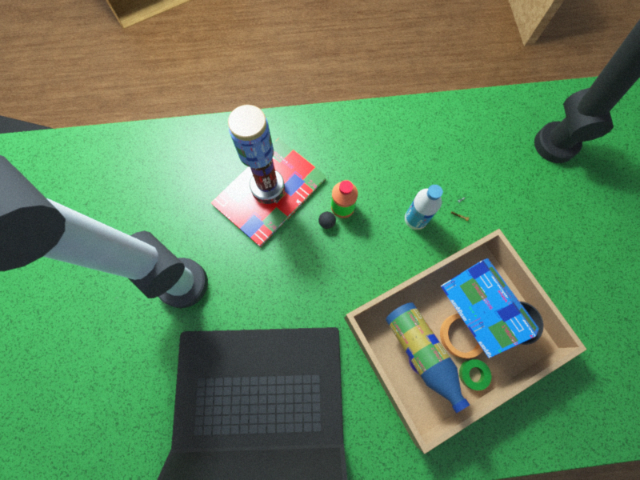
depth of the book at (277, 213)
[a] 15.8 cm [b] 94.3 cm [c] 28.7 cm [d] 52.0 cm
b
If I'm looking through this camera, how far away is the jar at (251, 136)?
[a] 68.2 cm [b] 43.2 cm [c] 27.3 cm [d] 107.7 cm
a
What's the distance from my viewpoint to the box at (490, 309)?
[a] 75.6 cm [b] 118.5 cm [c] 30.7 cm [d] 48.2 cm
a
